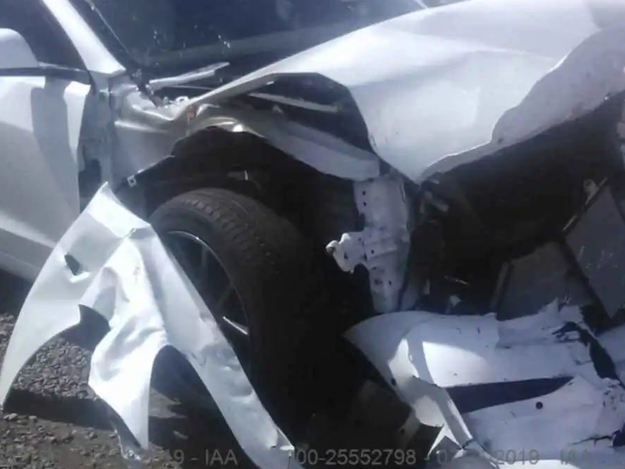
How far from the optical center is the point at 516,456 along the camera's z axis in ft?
9.82

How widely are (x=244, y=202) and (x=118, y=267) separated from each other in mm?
419

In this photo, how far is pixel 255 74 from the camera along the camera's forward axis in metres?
3.25

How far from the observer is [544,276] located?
3.40 m

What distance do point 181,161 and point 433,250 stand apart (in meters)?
0.86

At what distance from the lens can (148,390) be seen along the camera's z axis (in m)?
2.98

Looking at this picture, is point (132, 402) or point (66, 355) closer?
point (132, 402)

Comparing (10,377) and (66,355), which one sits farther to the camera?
(66,355)

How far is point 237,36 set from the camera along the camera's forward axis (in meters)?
3.91

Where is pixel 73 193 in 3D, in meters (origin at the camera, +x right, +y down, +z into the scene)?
(-0.80, -0.14, 3.69)

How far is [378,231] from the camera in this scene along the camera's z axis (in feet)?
10.4

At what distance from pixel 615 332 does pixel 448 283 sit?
1.95 ft

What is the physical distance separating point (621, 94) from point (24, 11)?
6.77 ft

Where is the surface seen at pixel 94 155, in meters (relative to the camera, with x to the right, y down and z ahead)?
(-0.72, -0.26, 3.65)

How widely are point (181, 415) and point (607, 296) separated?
1.41 m

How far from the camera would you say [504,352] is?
10.0 feet

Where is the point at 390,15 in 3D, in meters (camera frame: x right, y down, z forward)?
(0.30, -0.85, 4.32)

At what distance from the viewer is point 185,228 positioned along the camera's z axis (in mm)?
3321

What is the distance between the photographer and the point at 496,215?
10.9 ft

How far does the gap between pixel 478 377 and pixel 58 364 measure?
1689 mm

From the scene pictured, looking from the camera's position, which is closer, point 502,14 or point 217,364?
point 217,364
